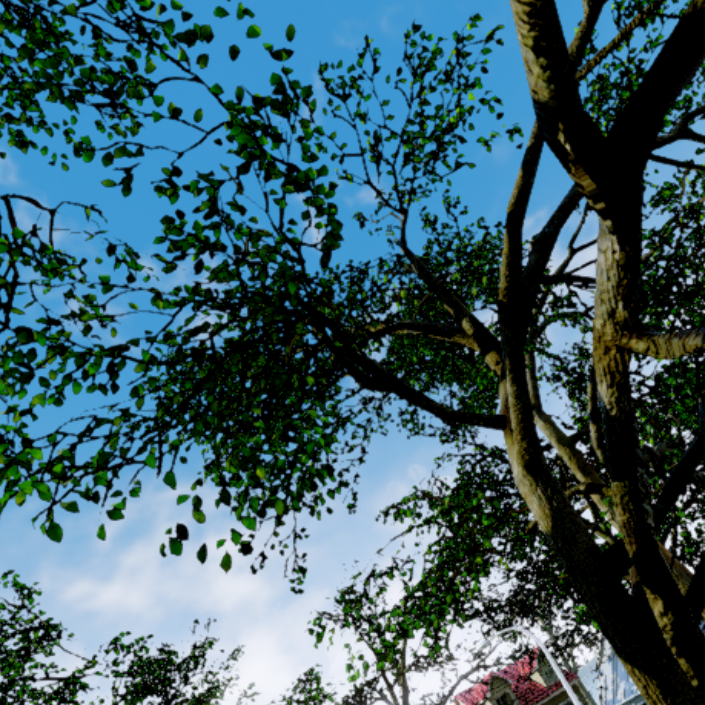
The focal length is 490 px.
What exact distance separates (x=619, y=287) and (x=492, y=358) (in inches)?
151

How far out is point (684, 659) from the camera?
2866 millimetres

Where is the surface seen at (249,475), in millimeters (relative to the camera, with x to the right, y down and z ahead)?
(-803, 982, 4024)

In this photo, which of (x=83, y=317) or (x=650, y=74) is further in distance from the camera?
(x=83, y=317)

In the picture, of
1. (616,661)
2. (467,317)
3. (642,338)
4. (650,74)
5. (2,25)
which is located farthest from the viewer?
(616,661)

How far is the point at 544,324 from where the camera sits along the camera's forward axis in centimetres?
3042

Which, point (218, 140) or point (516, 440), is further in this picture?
point (516, 440)

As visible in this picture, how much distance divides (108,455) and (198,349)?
1.33 metres

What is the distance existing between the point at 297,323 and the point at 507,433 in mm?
2310

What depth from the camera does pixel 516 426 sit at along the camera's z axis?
4.47 meters

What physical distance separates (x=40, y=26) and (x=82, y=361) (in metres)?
9.88

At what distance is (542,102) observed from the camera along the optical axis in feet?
4.85

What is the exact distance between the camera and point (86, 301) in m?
5.07

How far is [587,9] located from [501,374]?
375cm

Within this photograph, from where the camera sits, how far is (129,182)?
164 inches

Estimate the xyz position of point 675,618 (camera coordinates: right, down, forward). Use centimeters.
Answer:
(196, 161, 281)

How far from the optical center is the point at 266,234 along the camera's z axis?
4331 mm

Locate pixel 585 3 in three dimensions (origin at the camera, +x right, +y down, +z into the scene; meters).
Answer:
(2.32, -3.46, 4.67)

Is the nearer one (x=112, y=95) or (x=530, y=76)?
(x=530, y=76)

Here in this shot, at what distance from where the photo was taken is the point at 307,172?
11.3 feet

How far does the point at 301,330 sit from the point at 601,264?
3.08 metres

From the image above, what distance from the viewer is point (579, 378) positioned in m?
28.9

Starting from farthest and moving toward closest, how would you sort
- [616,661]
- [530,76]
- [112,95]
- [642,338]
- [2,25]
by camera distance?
[616,661], [2,25], [112,95], [642,338], [530,76]
